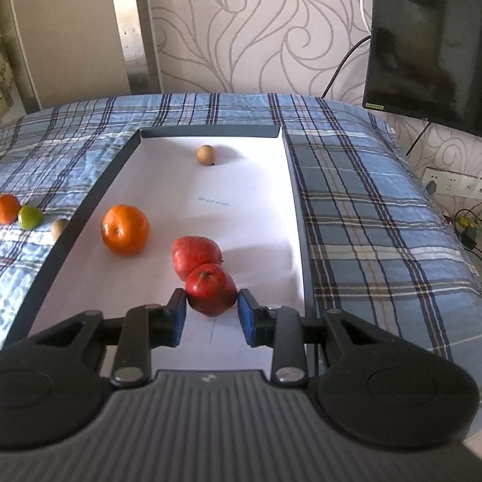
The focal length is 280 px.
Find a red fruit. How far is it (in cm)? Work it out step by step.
Position in the image: (210, 288)
Edges: (195, 270), (224, 310)
Size in the image = sqrt((224 - 195)^2 + (310 - 270)^2) = 49 px
Actual size: about 2.6 cm
Depth = focal length * actual size / size in the image = 280 * 2.6 / 49 = 14.9 cm
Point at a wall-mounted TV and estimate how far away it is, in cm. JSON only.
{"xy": [427, 87], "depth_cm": 39.2}
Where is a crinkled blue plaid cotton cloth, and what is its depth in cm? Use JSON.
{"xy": [388, 261], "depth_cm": 19.3}
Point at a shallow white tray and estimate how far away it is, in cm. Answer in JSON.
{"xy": [239, 201], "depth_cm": 25.8}
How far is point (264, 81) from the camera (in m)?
0.552
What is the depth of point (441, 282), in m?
0.167
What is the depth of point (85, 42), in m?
0.466
